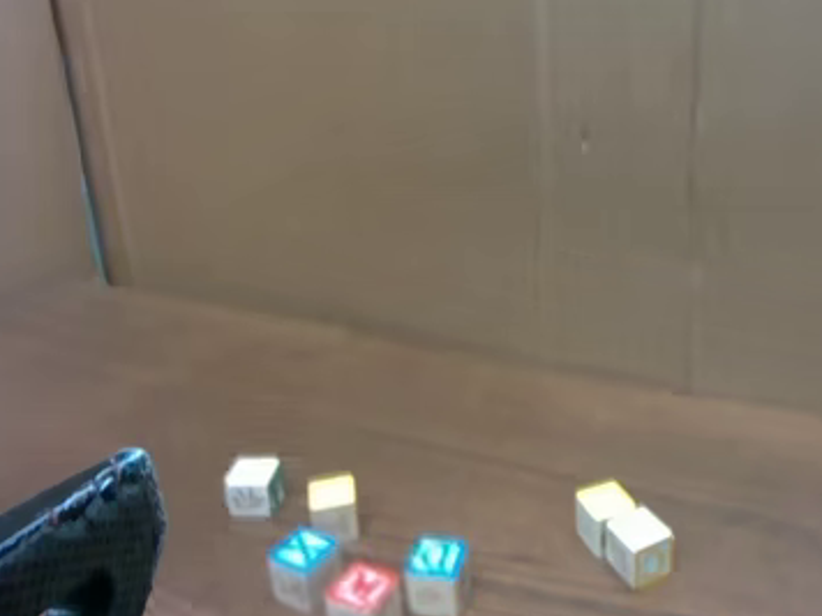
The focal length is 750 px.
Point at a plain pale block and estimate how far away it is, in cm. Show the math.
Pixel: (603, 499)
Edges: (582, 536), (615, 483)
Size in pixels = sqrt((615 - 582)**2 + (536 - 483)**2) = 62 px
True size ~ 4.0 cm
Depth = focal length * true size / size in pixels = 750 * 4.0 / 62 = 48.4 cm
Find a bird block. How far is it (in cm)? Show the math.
Pixel: (305, 554)
Edges: (270, 551), (328, 580)
Size in pixels = sqrt((328 - 270)**2 + (580 - 551)**2) = 65 px
True size ~ 4.0 cm
Depth = focal length * true size / size in pixels = 750 * 4.0 / 65 = 46.2 cm
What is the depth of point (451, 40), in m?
0.711
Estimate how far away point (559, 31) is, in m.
0.662
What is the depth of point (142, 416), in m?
0.677
